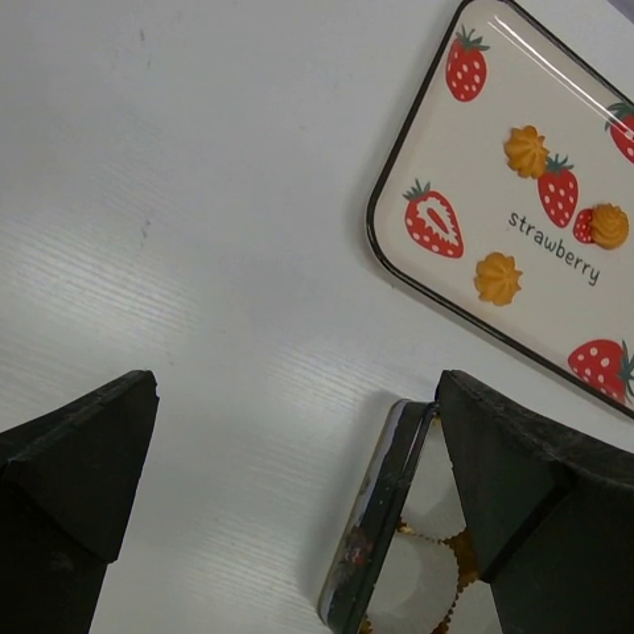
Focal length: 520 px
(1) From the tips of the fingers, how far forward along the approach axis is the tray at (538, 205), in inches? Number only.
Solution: 10.8
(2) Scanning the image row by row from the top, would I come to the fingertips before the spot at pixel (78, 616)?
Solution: yes
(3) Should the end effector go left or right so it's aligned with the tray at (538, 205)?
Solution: right
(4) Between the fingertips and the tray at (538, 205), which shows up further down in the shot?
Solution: the fingertips
